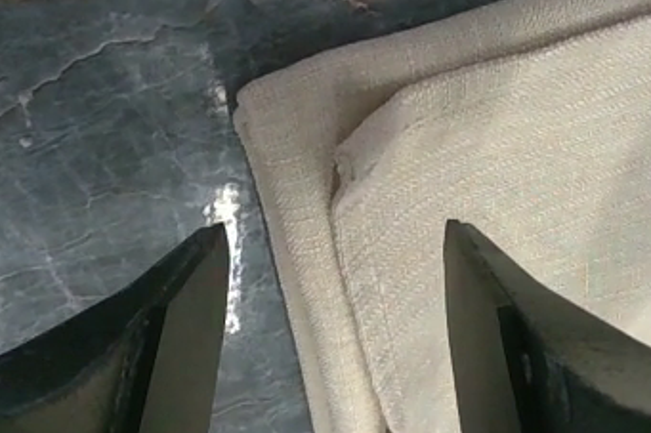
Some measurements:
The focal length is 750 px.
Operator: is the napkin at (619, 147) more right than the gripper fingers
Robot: Yes
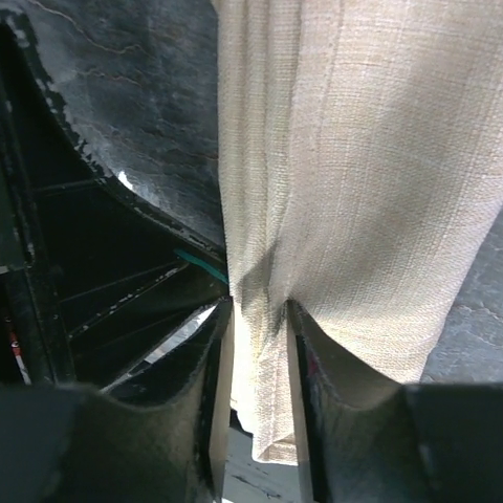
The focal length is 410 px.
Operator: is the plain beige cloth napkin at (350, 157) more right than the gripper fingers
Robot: Yes
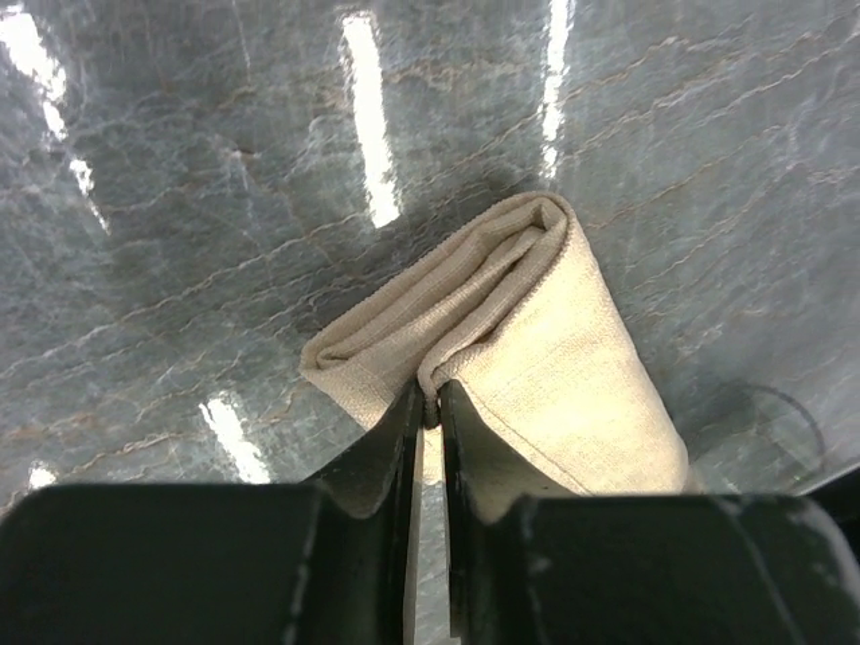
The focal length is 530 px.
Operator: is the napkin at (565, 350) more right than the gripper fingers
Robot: Yes
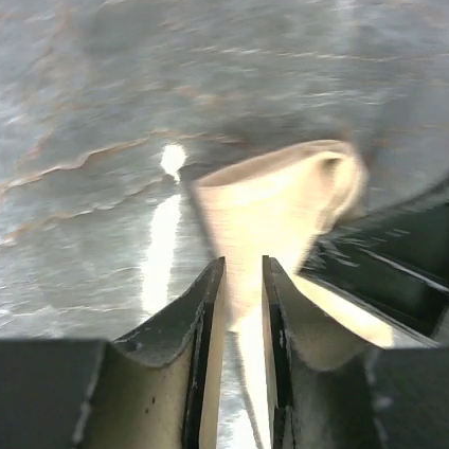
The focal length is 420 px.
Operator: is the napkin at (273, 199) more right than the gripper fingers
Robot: Yes
